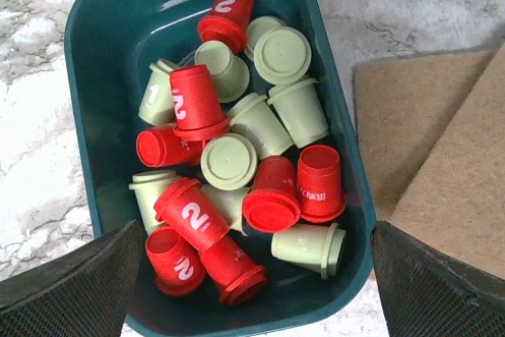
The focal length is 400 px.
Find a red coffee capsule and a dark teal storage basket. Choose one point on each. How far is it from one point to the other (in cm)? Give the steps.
Red coffee capsule: pixel (181, 273), depth ≈ 26.0 cm
Dark teal storage basket: pixel (122, 26), depth ≈ 29.4 cm
Offset across the image ≈ 18.2 cm
Depth offset = 29.4 − 26.0 = 3.4 cm
Distance = √(offset across the image² + depth offset²) = √(18.2² + 3.4²) = 18.5 cm
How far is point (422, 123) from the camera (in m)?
0.261
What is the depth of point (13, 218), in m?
0.333
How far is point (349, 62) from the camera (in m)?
0.285
